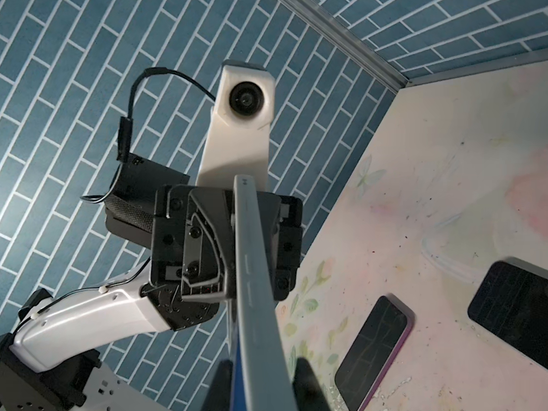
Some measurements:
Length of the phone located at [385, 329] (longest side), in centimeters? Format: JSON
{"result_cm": 15.3}

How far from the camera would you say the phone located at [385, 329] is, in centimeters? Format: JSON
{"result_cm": 45.2}

